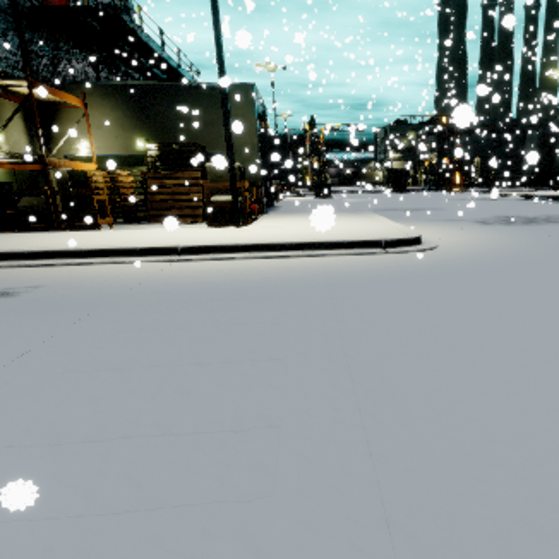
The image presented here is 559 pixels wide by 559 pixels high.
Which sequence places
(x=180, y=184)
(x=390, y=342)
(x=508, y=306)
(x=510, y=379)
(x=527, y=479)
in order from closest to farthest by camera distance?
(x=527, y=479) → (x=510, y=379) → (x=390, y=342) → (x=508, y=306) → (x=180, y=184)

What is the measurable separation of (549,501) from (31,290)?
8507 mm

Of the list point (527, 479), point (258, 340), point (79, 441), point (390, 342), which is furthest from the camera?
point (258, 340)

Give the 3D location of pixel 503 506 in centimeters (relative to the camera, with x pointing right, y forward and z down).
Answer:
(102, 226, 104)

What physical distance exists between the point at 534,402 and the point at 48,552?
2881 millimetres

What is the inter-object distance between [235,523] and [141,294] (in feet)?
20.9

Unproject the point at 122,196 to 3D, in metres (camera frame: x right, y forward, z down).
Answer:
(-5.56, 22.84, -2.83)

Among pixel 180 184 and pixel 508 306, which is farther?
pixel 180 184

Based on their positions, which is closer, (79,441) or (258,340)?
(79,441)

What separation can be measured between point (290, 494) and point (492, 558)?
102 cm

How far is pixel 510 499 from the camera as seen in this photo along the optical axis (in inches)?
90.8

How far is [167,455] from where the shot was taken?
10.3 ft

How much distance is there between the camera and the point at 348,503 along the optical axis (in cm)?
245

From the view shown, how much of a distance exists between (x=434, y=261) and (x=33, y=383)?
24.7 feet

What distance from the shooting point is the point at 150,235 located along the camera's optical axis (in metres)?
15.3

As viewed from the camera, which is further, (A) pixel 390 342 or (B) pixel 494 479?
(A) pixel 390 342

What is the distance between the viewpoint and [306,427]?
3.33m

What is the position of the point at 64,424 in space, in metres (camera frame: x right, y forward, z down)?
(-1.36, 3.78, 0.97)

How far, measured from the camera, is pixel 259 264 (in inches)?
430

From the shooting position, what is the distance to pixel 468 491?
7.94ft

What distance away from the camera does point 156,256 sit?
12.3 meters

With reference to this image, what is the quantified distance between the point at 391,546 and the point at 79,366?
365 cm

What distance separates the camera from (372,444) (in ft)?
9.82
